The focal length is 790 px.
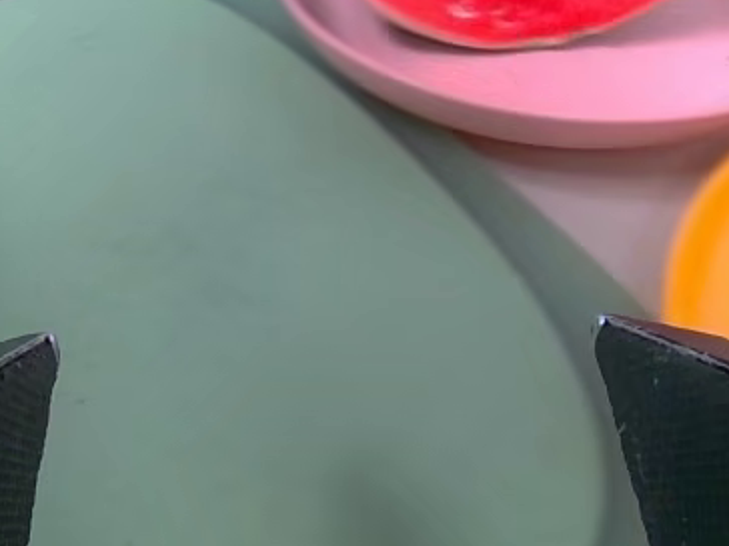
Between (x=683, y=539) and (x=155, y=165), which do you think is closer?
(x=683, y=539)

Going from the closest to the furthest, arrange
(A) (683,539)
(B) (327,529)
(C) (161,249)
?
(A) (683,539) → (B) (327,529) → (C) (161,249)

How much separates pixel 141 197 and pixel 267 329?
2.45 inches

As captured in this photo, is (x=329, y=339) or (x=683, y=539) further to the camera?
(x=329, y=339)

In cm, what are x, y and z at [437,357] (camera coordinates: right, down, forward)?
(1.7, 2.0, 19.2)

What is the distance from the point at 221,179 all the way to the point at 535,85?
0.101 metres

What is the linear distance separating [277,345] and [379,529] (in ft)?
0.173

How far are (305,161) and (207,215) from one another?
0.113 feet

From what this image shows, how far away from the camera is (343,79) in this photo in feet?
0.854

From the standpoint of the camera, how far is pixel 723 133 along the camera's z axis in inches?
9.34

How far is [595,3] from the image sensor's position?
0.865 feet

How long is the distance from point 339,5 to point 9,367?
0.225 meters

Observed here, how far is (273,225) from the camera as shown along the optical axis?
0.220 meters

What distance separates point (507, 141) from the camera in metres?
0.232

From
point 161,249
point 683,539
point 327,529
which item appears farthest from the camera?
point 161,249

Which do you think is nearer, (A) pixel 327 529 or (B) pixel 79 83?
(A) pixel 327 529

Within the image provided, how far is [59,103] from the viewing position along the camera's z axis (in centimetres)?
25.3

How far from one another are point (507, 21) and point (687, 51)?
0.181 feet

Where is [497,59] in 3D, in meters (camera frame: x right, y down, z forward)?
(0.042, -0.069, 0.267)

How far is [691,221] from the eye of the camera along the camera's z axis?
19.7 cm

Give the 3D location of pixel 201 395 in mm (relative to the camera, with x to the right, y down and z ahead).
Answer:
(-39, 29, 184)

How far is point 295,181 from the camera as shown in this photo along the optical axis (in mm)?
231

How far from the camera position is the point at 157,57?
26.8 cm
